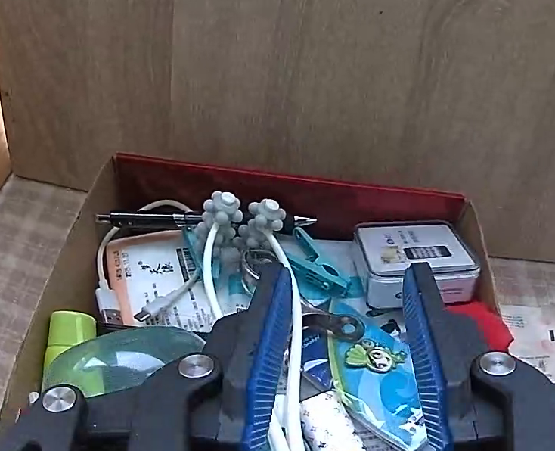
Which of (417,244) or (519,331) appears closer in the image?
(417,244)

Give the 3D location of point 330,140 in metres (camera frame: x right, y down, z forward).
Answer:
(0.037, -0.061, 0.328)

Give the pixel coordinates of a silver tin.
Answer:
[392,246]

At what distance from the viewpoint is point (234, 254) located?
0.278m

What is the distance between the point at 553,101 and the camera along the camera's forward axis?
28.2cm

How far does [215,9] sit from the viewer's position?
0.282 meters

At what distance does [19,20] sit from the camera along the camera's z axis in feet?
0.998

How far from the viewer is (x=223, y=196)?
0.862ft

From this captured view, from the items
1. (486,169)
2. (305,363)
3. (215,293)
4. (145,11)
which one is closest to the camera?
(305,363)

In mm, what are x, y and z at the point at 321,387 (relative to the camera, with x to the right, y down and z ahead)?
(20, 82, 224)

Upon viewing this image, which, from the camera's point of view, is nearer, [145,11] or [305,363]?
[305,363]

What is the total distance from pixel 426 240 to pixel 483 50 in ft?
0.436

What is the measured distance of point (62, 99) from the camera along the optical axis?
34.0 centimetres

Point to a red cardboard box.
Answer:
[282, 178]

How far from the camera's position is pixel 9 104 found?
13.84 inches

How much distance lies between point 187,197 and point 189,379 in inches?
9.50

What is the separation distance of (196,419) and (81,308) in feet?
0.704

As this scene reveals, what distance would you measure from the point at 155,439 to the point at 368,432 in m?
0.165

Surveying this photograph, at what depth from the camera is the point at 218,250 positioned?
0.277 m
